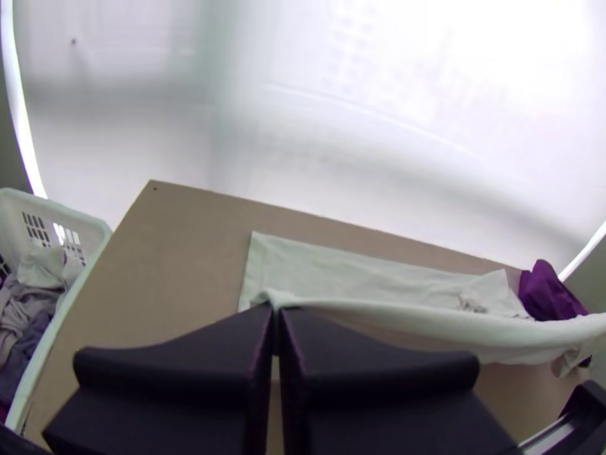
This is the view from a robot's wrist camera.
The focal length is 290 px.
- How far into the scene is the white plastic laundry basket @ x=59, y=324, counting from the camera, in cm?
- 27.2 centimeters or so.
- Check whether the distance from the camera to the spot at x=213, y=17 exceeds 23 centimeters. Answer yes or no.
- Yes
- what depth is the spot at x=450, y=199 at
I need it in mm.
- 608 millimeters.
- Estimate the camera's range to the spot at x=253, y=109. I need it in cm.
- Looks like 47.8 centimeters.
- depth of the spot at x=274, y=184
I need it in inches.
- The depth is 23.3 inches.
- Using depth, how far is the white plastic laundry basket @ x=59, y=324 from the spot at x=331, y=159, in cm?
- It comes to 53.9 centimeters.
